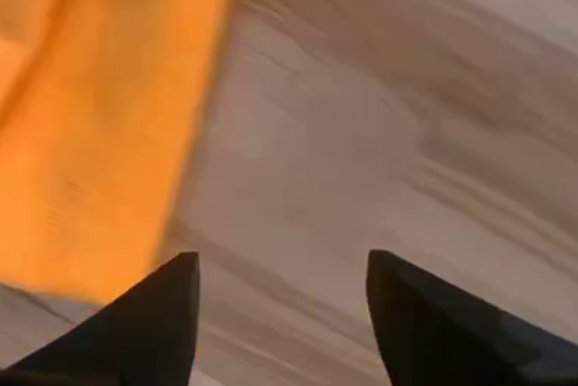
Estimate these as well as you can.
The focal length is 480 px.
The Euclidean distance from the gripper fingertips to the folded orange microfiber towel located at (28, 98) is 12cm.
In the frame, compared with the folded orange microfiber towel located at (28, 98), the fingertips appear lower.
